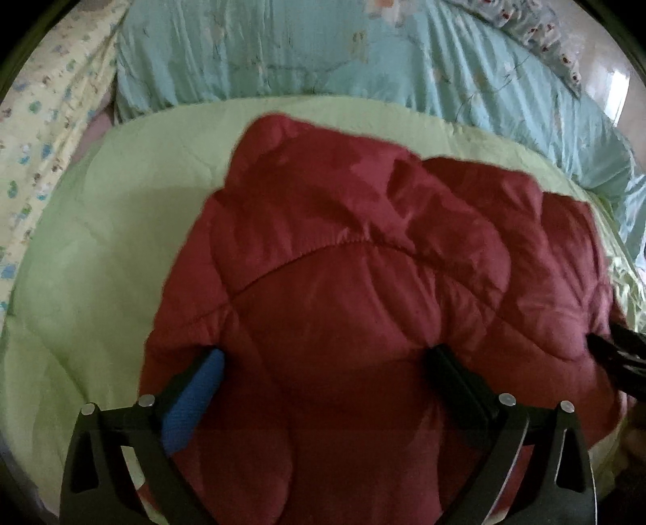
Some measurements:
What's the depth to pixel (254, 441)? Around 86 millimeters
Would you say pixel (413, 423) is behind pixel (525, 198), depth-wise, from the camera's view? (Y/N) N
Who's closer to the camera, pixel (486, 292) or pixel (372, 63)? Pixel (486, 292)
For pixel (380, 274) and pixel (140, 219), whose distance to the camera is larger? Pixel (140, 219)
Any idea how far pixel (413, 423) is from pixel (380, 274)? Around 72 millimeters
